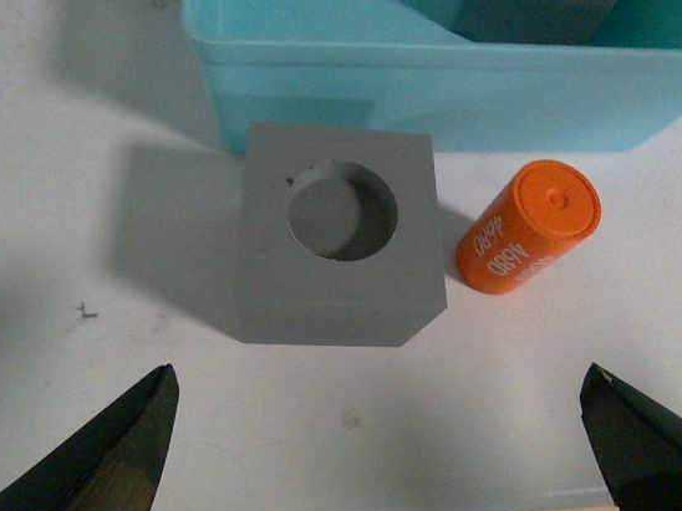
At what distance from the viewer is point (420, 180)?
23.2 cm

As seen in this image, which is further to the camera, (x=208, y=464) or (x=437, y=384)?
(x=437, y=384)

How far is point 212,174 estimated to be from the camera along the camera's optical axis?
0.31 meters

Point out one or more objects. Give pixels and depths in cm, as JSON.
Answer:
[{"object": "cylinder", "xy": [527, 228], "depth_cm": 23.6}]

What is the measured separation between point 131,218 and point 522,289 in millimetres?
239

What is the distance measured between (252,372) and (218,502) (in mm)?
65

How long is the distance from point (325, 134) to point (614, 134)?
0.21 meters

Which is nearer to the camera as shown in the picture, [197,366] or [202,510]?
[202,510]

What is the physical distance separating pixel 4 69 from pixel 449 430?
1.167 ft

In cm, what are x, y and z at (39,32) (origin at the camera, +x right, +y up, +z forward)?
(-20.5, 15.1, 33.1)

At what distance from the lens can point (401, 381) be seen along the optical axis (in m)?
0.27

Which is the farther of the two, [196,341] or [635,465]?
[196,341]

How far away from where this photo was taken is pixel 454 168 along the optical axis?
1.086ft

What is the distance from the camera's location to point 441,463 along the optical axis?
261 millimetres

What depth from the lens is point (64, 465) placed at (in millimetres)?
68

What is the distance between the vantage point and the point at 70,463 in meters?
0.07

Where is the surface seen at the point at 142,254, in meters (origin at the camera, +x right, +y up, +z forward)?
(-0.114, 0.001, 0.282)

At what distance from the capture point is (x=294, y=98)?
262 millimetres
